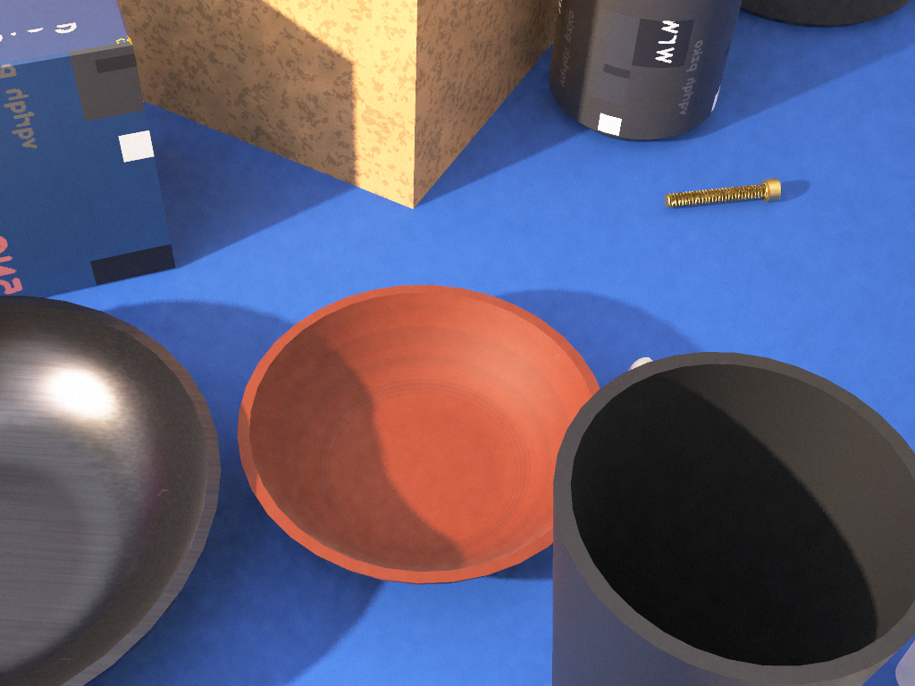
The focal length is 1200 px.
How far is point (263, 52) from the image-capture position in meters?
0.381

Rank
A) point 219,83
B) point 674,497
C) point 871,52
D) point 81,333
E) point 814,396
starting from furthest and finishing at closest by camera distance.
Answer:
point 871,52 → point 219,83 → point 81,333 → point 674,497 → point 814,396

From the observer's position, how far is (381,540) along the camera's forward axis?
307 mm

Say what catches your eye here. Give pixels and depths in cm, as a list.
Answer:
- bowl (413, 432): 33.1 cm

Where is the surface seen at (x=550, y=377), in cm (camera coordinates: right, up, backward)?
(2.6, -0.9, -32.9)

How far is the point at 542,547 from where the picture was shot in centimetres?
28.4

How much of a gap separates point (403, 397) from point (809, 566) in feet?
0.433

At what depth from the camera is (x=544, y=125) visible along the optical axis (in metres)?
0.428

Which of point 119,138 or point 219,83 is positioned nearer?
point 119,138

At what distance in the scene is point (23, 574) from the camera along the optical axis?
0.975 feet

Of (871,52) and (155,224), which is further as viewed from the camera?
(871,52)

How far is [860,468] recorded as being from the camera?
223mm

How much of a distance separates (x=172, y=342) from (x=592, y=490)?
0.546 feet

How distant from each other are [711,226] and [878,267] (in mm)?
55

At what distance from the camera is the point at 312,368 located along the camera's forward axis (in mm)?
329

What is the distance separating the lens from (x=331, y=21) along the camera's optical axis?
358mm

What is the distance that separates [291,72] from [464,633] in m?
0.187

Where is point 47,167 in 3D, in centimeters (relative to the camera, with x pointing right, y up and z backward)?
(-11.2, 4.8, -32.9)
